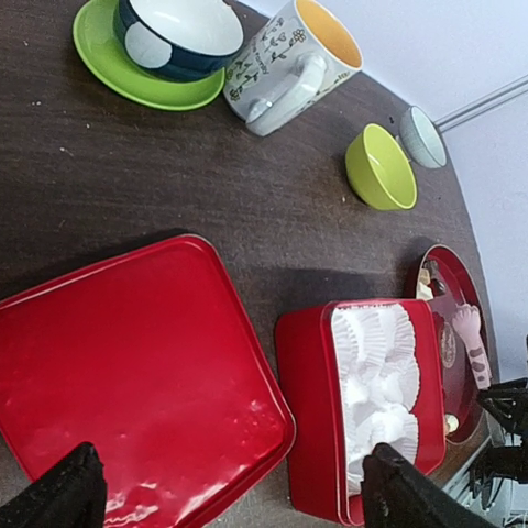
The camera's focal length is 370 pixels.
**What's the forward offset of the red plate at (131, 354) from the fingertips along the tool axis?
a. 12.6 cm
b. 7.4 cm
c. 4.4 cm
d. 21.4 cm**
a.

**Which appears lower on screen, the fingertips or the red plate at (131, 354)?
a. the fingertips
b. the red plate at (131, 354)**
a.

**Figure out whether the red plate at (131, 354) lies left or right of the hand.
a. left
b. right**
a.

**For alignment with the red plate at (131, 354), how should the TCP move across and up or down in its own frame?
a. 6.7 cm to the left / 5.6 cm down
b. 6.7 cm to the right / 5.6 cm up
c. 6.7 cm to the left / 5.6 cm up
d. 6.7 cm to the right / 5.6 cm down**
a.

